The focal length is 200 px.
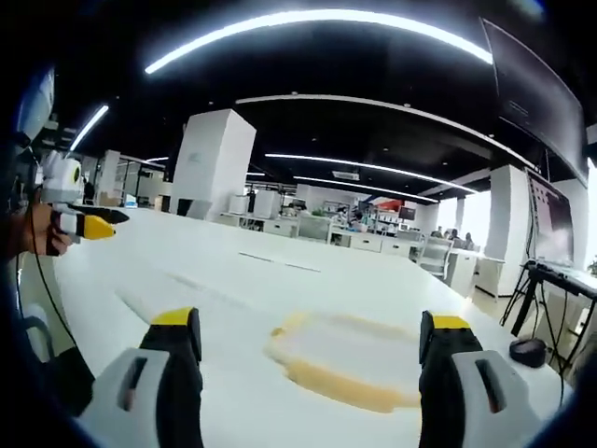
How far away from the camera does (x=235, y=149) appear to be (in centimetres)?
323.7

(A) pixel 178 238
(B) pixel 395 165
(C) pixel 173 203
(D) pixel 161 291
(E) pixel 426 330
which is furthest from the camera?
(B) pixel 395 165

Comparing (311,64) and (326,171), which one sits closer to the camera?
(311,64)

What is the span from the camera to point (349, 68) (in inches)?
74.09

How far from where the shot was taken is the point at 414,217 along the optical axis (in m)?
4.861

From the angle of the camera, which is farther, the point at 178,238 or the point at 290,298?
the point at 178,238

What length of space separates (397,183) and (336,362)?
5673 millimetres

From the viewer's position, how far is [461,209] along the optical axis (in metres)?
4.527

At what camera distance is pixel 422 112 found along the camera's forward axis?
213.7 cm

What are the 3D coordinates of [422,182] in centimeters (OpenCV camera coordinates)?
(335.5, -134.2, 504.7)

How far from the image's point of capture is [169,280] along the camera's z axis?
311 millimetres

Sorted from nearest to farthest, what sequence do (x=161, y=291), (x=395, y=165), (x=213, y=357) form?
(x=213, y=357) → (x=161, y=291) → (x=395, y=165)

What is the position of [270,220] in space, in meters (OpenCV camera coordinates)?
(-0.524, -0.097, 2.695)

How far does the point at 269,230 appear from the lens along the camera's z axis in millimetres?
2692

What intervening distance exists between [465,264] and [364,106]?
9.373 feet

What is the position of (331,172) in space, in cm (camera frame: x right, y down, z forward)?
(66.2, -161.8, 556.3)

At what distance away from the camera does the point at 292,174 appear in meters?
5.684

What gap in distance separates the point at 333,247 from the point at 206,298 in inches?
34.13

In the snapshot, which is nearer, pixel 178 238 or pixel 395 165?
pixel 178 238

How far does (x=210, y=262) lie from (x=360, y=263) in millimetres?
570

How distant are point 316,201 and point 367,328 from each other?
519.1 cm

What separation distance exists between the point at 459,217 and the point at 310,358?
619.3 centimetres

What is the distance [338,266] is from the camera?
0.685 m
